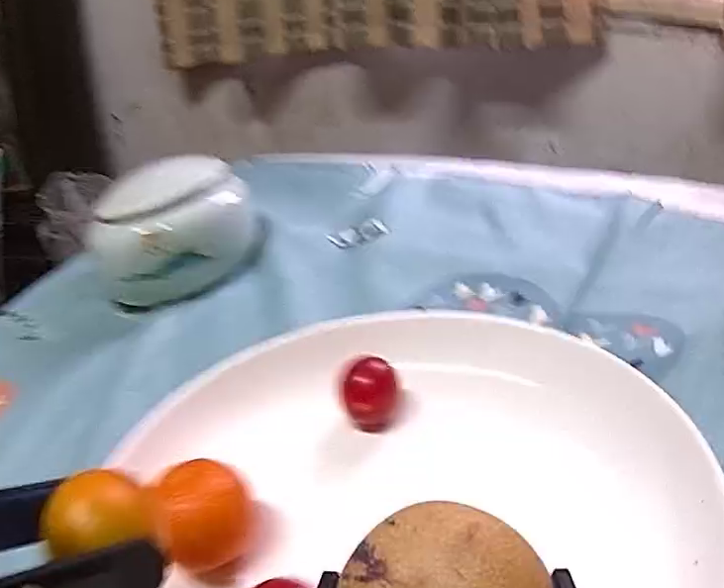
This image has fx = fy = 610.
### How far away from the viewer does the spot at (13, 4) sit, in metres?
1.218

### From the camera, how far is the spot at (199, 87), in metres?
1.322

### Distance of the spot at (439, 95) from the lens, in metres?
1.059

